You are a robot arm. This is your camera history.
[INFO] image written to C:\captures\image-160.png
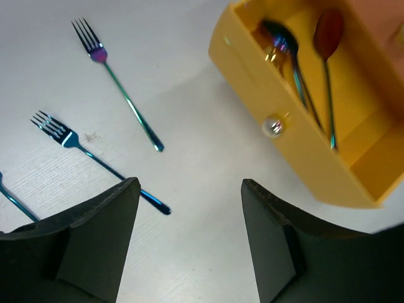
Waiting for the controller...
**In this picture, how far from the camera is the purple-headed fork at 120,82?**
343 millimetres

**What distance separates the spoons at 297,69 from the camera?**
275 millimetres

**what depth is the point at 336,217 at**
387 millimetres

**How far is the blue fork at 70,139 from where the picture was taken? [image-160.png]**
321 millimetres

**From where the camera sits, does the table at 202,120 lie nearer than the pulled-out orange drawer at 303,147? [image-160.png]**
no

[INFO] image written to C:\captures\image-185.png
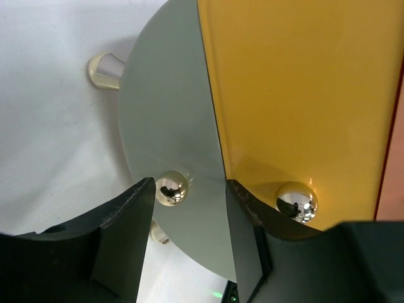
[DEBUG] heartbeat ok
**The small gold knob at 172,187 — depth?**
148 millimetres

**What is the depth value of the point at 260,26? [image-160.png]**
269 millimetres

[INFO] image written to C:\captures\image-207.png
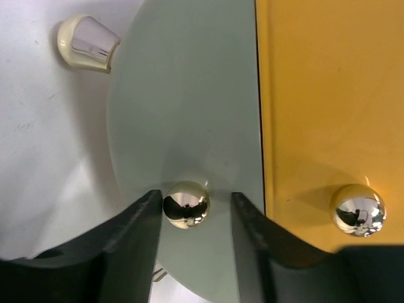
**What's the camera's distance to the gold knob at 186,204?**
141 millimetres

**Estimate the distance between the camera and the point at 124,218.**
104 millimetres

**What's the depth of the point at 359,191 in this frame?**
136 millimetres

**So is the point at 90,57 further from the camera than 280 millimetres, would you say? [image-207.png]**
no

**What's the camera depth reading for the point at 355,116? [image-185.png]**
114 millimetres

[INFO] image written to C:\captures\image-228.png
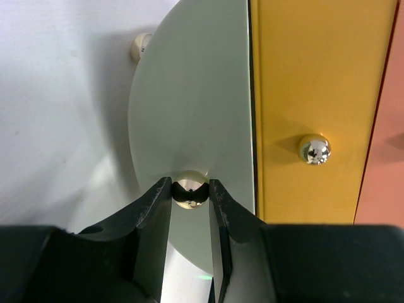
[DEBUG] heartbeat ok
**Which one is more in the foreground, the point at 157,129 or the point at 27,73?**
the point at 27,73

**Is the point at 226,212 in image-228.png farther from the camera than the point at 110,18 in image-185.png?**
no

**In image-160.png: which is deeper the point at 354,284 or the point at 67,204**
the point at 67,204

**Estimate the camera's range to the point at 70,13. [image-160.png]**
339 millimetres

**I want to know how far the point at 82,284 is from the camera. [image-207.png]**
54 millimetres

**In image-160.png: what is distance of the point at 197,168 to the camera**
353 millimetres

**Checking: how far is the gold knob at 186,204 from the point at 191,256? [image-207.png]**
46 millimetres

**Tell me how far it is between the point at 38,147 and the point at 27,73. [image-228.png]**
32 millimetres

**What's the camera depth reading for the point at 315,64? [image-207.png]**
116 millimetres

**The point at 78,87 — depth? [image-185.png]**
163 millimetres

